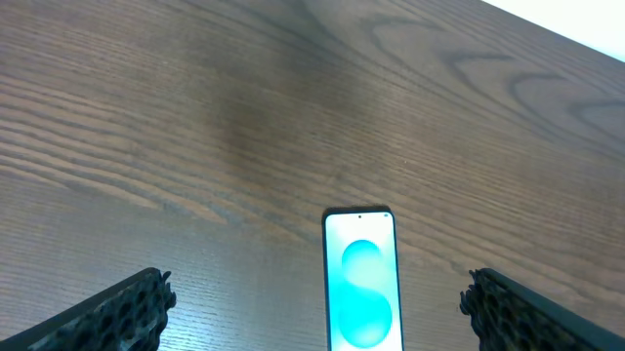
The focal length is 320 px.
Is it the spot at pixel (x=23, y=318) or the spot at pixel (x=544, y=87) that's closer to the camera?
the spot at pixel (x=23, y=318)

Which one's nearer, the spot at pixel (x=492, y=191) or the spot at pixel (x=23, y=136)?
the spot at pixel (x=23, y=136)

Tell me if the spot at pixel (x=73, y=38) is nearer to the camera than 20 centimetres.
no

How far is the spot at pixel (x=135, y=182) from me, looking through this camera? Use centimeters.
28.1 centimetres

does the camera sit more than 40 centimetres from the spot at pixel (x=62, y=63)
no

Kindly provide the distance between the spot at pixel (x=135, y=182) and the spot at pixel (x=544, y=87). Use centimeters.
50.3 centimetres

